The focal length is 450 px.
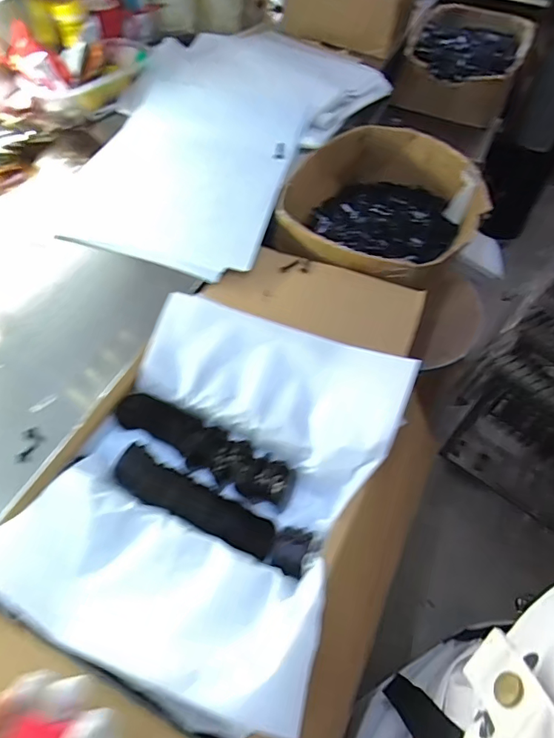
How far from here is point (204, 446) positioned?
0.531 metres

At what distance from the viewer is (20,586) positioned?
1.267ft

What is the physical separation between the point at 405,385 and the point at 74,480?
1.224 ft

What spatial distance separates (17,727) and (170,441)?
30.4 centimetres

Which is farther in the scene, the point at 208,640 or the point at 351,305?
the point at 351,305

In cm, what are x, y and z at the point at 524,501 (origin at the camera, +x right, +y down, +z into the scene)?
(70.3, 37.7, 131.4)

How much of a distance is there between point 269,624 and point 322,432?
0.206 m

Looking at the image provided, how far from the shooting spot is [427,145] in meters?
0.867

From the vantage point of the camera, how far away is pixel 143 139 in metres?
0.810

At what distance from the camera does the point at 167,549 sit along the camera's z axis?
1.497 ft

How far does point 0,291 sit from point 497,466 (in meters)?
1.377

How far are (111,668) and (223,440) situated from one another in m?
0.247

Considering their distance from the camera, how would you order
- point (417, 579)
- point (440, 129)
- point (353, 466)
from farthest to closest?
point (417, 579) → point (440, 129) → point (353, 466)

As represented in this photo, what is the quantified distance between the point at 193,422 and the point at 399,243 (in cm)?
52.7

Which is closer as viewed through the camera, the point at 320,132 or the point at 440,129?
the point at 320,132

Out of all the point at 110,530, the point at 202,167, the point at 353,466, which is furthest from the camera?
the point at 202,167

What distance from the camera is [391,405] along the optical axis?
51.6cm

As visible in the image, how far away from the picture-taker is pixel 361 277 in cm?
68.4

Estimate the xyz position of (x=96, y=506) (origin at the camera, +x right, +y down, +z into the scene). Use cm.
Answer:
(-18.7, 14.1, 46.4)

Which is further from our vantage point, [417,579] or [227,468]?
[417,579]

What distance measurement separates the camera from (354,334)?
64.1 centimetres

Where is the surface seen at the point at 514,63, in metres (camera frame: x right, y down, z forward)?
(0.772, -0.994, 1.471)

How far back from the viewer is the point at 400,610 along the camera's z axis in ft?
4.111
